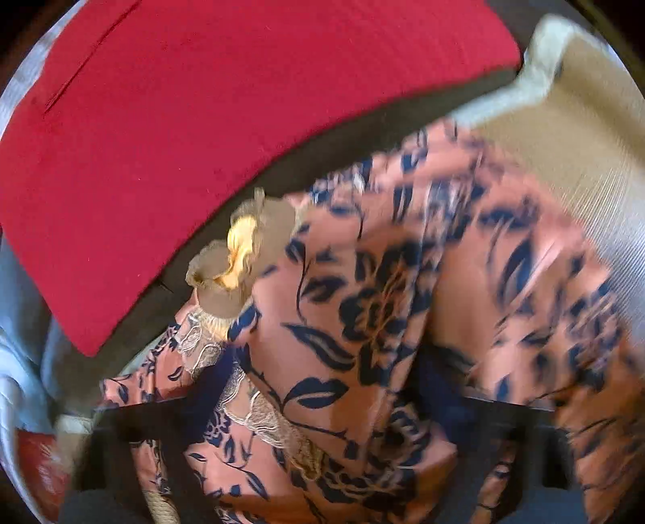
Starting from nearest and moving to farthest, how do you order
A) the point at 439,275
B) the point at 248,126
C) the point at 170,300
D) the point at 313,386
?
the point at 439,275
the point at 313,386
the point at 248,126
the point at 170,300

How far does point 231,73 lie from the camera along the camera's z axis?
15.4 cm

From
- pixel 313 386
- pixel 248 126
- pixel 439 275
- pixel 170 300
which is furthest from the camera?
pixel 170 300

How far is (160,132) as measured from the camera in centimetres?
16.4

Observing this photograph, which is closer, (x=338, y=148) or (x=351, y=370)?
(x=351, y=370)

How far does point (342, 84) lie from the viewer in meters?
0.179

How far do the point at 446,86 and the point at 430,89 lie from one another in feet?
0.088

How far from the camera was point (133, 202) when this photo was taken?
18.8 centimetres

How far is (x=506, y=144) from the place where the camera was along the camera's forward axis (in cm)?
17.9

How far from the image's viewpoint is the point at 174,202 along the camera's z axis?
20.3 centimetres

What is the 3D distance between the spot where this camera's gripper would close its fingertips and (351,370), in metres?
0.032

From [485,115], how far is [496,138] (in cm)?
5.7

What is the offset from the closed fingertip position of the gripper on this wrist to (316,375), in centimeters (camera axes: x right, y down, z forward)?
(-0.3, 2.8, 1.4)

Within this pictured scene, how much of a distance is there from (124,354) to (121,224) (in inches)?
8.96

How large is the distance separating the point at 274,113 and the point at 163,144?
10.7 centimetres

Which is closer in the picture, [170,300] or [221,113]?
[221,113]

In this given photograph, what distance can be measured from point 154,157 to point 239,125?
3.44 inches

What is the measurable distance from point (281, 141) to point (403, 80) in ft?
0.463

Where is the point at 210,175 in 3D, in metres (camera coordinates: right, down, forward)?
(-0.102, -0.091, 0.200)

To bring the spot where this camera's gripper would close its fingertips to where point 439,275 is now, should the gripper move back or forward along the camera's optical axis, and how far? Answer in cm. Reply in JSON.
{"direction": "back", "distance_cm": 4.0}

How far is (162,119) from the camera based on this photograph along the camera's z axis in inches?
6.24

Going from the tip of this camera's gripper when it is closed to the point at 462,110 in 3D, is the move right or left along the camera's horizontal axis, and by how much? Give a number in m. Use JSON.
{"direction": "right", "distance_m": 0.170}

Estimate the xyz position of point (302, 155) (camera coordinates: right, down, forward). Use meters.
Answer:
(-0.018, -0.111, 0.214)

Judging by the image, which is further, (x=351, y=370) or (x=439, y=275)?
(x=351, y=370)

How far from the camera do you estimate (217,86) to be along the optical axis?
158 mm

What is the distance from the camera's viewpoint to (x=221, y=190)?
21.1 cm

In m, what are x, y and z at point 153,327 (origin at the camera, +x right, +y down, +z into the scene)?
(-0.234, 0.076, 0.282)
